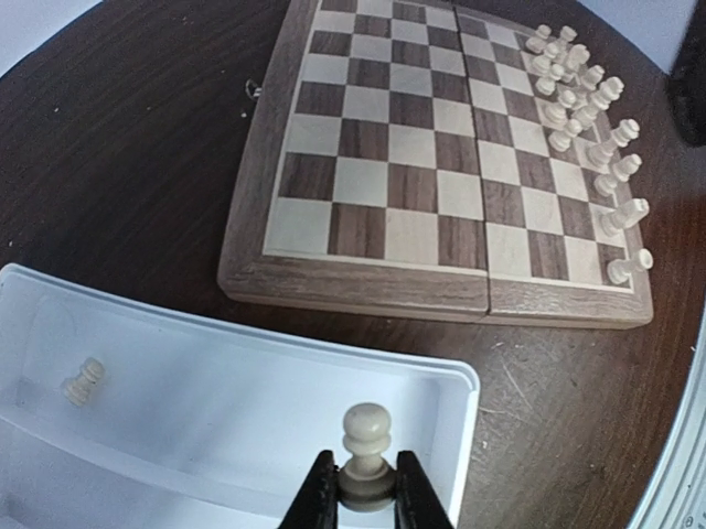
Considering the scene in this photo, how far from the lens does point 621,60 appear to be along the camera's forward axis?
35.2cm

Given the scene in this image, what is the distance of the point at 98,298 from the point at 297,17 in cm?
25.0

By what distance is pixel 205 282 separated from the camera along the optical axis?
0.201 m

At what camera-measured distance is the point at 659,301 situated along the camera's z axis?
0.801 feet

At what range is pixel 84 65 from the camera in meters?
0.237

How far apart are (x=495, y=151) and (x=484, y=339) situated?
4.80 inches

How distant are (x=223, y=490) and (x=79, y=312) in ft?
0.442

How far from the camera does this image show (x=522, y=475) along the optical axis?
191 millimetres

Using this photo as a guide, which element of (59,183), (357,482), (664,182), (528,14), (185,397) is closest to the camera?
(357,482)

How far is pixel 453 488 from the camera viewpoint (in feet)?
0.492

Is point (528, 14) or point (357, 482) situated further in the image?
point (528, 14)

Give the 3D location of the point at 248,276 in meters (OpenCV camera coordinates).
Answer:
(-0.057, 0.000, 0.180)

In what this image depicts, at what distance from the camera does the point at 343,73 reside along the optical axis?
9.02 inches

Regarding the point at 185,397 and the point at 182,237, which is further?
the point at 182,237

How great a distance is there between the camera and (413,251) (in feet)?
0.642

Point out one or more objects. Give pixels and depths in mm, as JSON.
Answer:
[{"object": "cream-white pawn", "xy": [366, 443], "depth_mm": 79}, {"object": "white tray", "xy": [468, 388], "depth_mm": 165}, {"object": "board", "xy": [363, 276], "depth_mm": 188}]

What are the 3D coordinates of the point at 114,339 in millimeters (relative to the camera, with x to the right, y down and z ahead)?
(-143, 37, 179)

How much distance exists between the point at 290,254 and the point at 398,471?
0.129 meters
